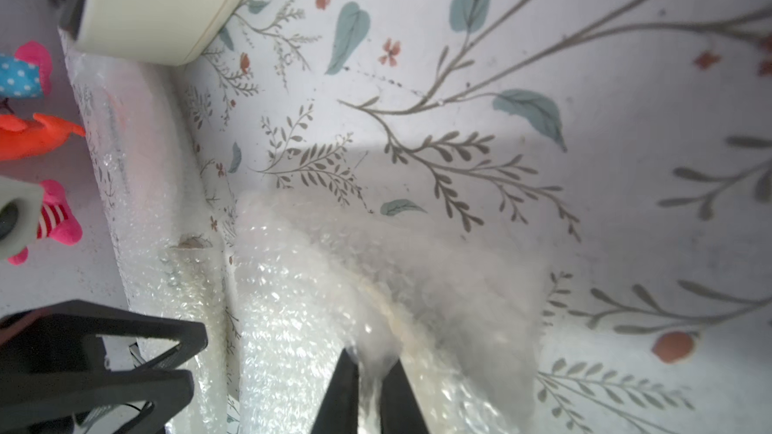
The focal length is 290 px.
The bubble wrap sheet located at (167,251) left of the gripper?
Yep.
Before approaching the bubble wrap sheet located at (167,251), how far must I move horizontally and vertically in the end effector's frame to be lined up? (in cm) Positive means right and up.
-17.7, -6.3
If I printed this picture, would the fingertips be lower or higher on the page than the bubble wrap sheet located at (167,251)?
Lower.
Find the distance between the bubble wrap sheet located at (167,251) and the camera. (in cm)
25.4
